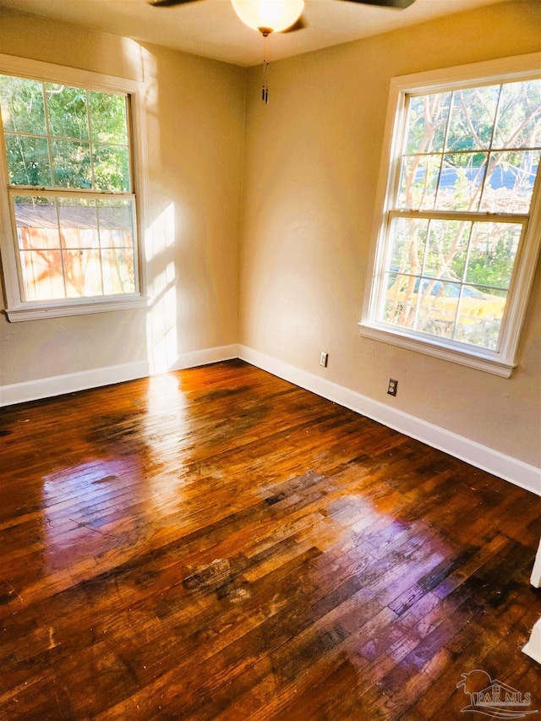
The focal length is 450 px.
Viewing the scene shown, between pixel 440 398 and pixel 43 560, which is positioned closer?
pixel 43 560

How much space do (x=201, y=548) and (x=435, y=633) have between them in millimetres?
1034

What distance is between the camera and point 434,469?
2820 millimetres

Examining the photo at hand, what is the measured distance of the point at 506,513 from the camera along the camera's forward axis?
95.7 inches

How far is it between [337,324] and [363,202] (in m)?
0.93

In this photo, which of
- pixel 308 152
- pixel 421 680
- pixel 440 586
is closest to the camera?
pixel 421 680

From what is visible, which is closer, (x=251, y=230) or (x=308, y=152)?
(x=308, y=152)

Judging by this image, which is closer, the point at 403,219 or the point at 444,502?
the point at 444,502

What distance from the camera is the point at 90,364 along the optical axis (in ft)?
12.4

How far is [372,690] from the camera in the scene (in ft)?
4.98

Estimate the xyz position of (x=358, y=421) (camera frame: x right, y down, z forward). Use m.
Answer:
(0.67, 0.46, 3.42)

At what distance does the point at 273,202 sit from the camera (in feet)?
13.1

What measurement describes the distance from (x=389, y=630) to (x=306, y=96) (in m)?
3.54

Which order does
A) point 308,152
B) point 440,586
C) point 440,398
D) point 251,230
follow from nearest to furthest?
point 440,586
point 440,398
point 308,152
point 251,230

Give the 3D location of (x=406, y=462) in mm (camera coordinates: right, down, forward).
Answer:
(866, 653, 2889)

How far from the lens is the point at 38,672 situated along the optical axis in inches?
59.8

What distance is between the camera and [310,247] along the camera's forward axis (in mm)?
3727

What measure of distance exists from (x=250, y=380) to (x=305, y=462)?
4.71ft

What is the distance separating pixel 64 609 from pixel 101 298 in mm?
2464

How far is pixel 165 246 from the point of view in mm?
3898

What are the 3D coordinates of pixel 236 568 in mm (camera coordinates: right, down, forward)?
(-151, 916, 1993)

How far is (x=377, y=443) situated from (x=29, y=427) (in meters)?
2.40

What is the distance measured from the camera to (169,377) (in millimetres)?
4121
